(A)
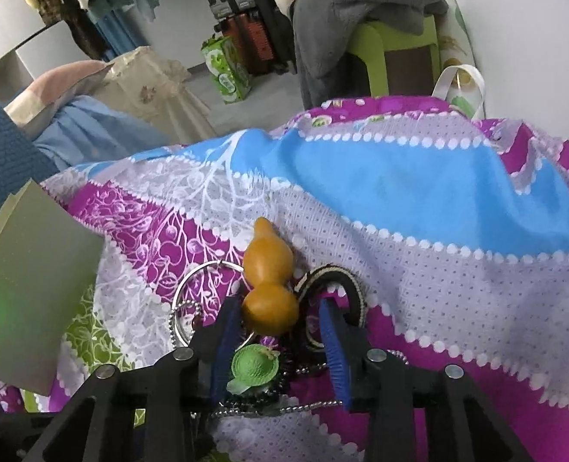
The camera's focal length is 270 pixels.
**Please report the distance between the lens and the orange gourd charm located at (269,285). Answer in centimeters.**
12.1

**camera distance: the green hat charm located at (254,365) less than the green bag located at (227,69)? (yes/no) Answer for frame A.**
yes

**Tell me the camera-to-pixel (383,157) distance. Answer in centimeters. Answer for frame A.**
16.3

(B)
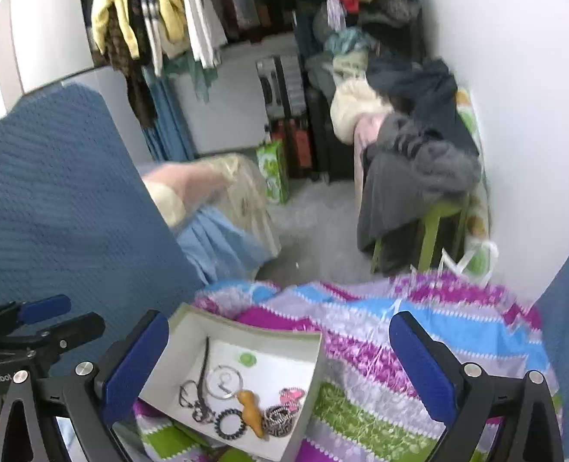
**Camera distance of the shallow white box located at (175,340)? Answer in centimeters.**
38.6

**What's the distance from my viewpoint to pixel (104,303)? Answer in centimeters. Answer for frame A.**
16.8

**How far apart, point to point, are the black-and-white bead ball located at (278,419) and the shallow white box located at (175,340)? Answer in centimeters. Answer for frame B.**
21.0

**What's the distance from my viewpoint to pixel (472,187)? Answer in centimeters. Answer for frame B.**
57.8

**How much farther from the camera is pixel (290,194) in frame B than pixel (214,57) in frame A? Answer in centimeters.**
61.2

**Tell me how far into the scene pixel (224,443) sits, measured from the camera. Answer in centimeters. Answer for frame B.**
29.6

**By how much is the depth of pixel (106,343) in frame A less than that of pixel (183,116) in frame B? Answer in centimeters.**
208.0

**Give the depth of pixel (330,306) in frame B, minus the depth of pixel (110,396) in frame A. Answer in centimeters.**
42.8

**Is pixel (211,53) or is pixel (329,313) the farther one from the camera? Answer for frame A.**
pixel (211,53)

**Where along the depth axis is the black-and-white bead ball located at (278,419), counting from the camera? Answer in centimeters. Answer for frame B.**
32.1

